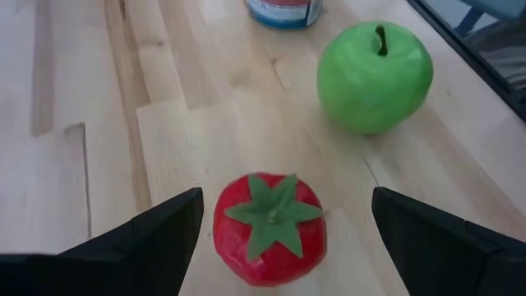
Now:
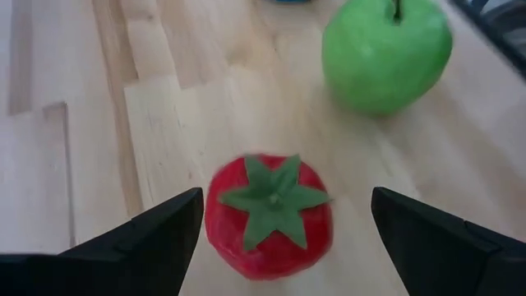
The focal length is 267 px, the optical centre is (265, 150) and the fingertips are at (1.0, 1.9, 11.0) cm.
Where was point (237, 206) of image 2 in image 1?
[242, 220]
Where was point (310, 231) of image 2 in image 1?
[305, 242]
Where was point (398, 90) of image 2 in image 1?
[385, 114]
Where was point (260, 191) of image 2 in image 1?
[262, 207]
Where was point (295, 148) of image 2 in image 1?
[294, 165]
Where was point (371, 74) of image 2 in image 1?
[361, 100]
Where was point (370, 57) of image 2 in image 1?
[359, 86]
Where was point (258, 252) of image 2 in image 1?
[261, 261]
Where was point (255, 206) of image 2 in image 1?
[257, 220]
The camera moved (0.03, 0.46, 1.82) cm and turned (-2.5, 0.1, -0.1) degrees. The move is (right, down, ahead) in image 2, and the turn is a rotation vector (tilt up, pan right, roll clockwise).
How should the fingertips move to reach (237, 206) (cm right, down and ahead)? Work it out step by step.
Match in image 1: (242, 220)
Lens distortion: small
With the camera's turn undone = (242, 220) rotated by (2.5, -0.1, 0.1) degrees = (242, 208)
Parallax in x = 242 - 237 = 5 px, too small to triangulate
Estimated depth ≈ 11.5 cm
Right of the camera = (x - centre x) * depth / focal length = (237 - 265) * 11.5 / 267 = -1.2 cm
Down from the camera = (y - centre y) * depth / focal length = (206 - 150) * 11.5 / 267 = 2.4 cm
From the fingertips = (right, down, depth) - fingertips = (-1.2, 2.4, 11.5) - (1.0, 1.9, 11.0) = (-2.2, 0.5, 0.5) cm
Would the fingertips close on that exact spot? maybe
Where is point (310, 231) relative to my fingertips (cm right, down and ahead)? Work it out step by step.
Match in image 1: (305, 242)
Lens distortion: small
With the camera's turn undone = (305, 242) rotated by (2.5, -0.1, 0.1) degrees = (304, 229)
Parallax in x = 304 - 310 = -6 px, too small to triangulate
Estimated depth ≈ 11.2 cm
Right of the camera = (x - centre x) * depth / focal length = (310 - 265) * 11.2 / 267 = 1.9 cm
Down from the camera = (y - centre y) * depth / focal length = (231 - 150) * 11.2 / 267 = 3.4 cm
From the fingertips = (right, down, depth) - fingertips = (1.9, 3.4, 11.2) - (1.0, 1.9, 11.0) = (0.9, 1.5, 0.2) cm
Would the fingertips close on that exact spot? maybe
